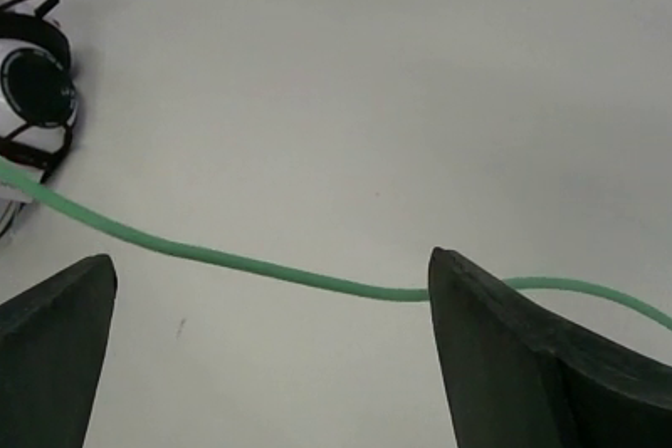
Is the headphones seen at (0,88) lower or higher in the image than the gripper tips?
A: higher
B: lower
A
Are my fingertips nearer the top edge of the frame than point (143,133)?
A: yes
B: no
B
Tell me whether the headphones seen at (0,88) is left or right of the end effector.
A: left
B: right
A
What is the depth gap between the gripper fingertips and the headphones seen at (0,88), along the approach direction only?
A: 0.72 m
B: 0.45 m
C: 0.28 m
C
